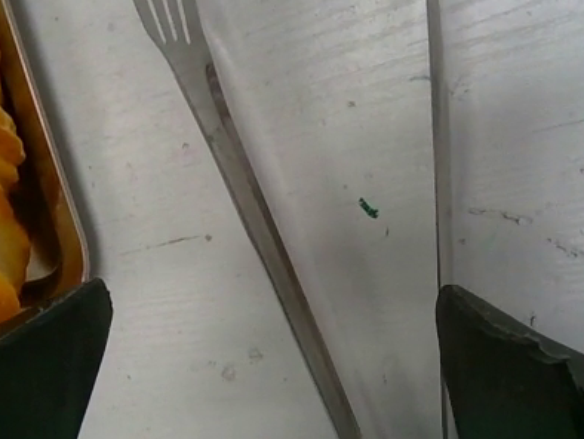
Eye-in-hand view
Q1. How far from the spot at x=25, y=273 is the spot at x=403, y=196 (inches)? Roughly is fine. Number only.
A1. 6

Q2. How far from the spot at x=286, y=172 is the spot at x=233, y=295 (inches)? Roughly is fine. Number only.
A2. 2

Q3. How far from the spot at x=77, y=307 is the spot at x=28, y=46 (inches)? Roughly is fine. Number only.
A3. 5

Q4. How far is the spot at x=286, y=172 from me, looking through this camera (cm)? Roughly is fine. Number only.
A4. 20

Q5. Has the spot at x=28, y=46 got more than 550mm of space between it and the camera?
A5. Nope.

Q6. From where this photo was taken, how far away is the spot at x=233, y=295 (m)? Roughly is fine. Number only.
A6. 0.22

